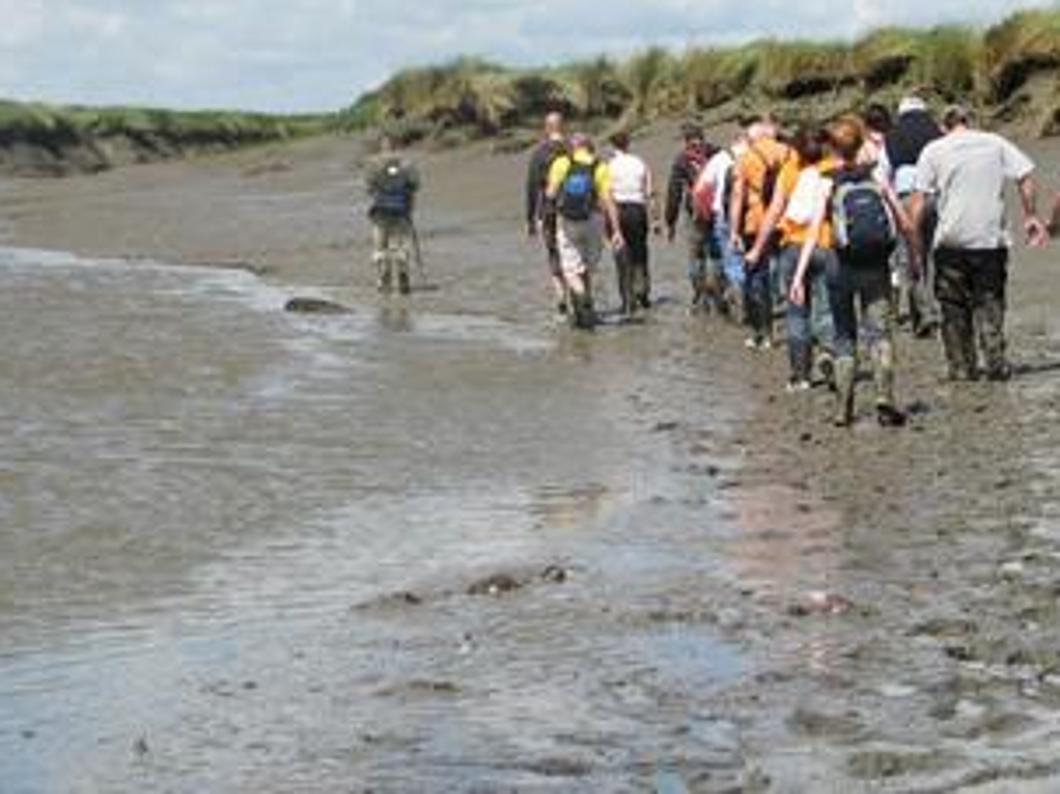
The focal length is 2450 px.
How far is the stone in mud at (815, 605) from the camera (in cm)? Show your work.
Edge pixels: (787, 605), (853, 603)
Actual span ≈ 22.9 cm
Span in pixels = √((853 - 787)² + (605 - 603)²) = 66 px
Depth = focal length · actual span / span in pixels = 2450 · 22.9 / 66 = 850.1 cm
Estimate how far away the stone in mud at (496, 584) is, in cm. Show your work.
Edge pixels: (468, 593), (524, 578)
Actual span ≈ 21.8 cm
Span in pixels = √((524 - 468)² + (593 - 578)²) = 58 px
Depth = focal length · actual span / span in pixels = 2450 · 21.8 / 58 = 920.9 cm
